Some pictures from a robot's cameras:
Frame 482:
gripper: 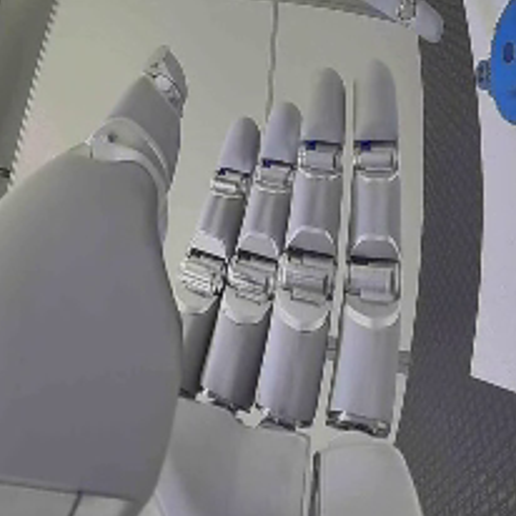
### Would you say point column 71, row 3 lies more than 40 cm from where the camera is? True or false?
true

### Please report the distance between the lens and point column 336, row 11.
91.3 cm

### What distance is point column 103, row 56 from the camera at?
92.4 cm

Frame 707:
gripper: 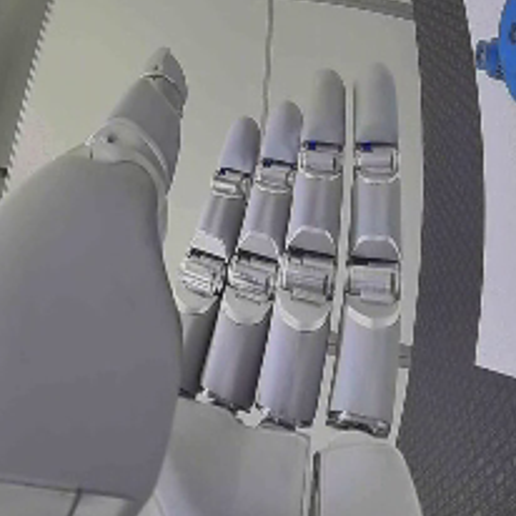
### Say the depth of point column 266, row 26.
90.4 cm

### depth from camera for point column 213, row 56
90.4 cm

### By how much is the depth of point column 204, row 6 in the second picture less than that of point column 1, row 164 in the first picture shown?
27.7 cm

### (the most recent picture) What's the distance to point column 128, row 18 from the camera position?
91.3 cm

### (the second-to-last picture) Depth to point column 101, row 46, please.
92.5 cm

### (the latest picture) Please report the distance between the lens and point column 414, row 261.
87.8 cm

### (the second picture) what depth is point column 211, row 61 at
90.4 cm

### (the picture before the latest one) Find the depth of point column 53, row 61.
92.7 cm

